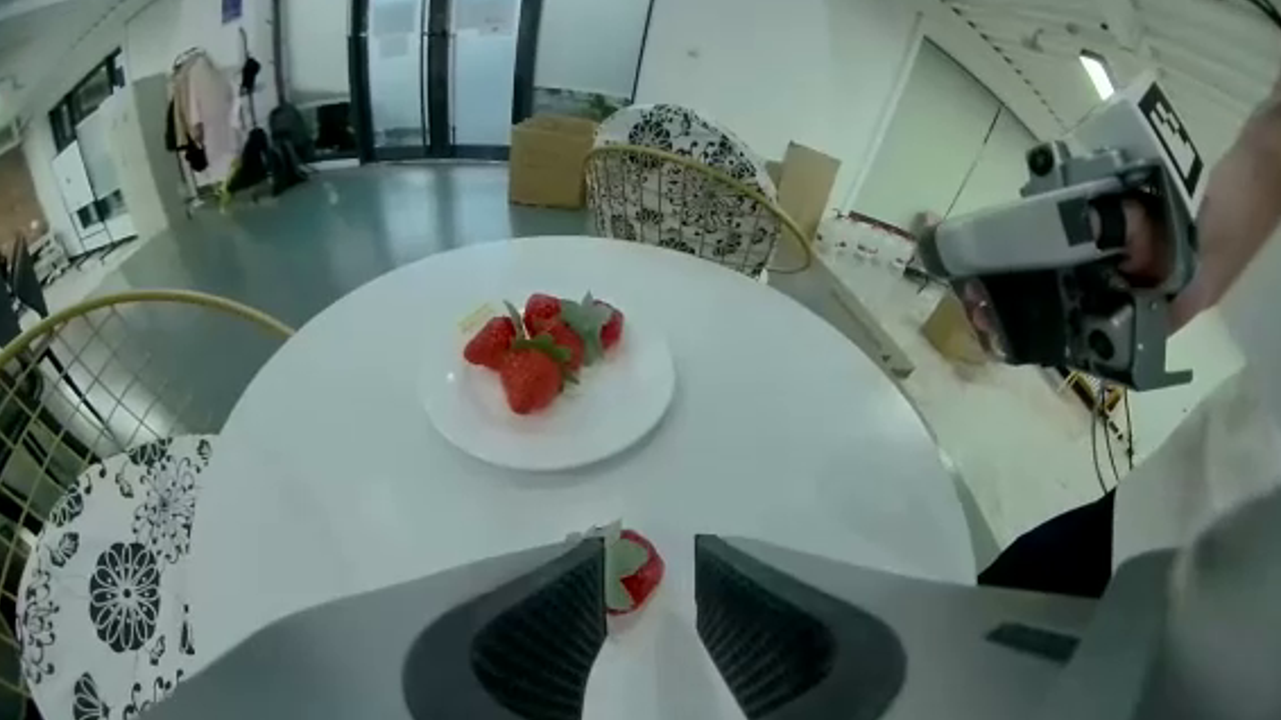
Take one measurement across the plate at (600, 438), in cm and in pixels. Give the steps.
Real span ≈ 14.0 cm
Edges: (428, 417), (675, 384)
Span in the image = sqrt((675 - 428)^2 + (417 - 384)^2) = 249 px
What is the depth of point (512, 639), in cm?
6.2
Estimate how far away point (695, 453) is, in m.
0.18
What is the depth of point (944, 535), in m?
0.17
